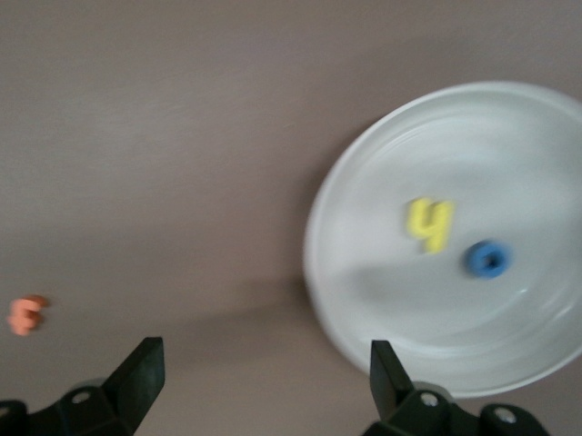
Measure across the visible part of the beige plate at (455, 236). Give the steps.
True span ≈ 19.5 cm
Edges: (442, 90), (442, 386)
Span in the image = 386 − 90 = 296 px
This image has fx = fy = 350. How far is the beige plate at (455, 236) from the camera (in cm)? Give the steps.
Depth = focal length × true span / span in the image = 350 × 19.5 / 296 = 23.1 cm
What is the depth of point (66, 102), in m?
0.234
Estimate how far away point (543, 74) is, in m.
0.215
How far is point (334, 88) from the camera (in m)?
0.223
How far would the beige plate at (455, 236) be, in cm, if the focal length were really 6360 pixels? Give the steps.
Depth = focal length × true span / span in the image = 6360 × 19.5 / 296 = 419.0 cm
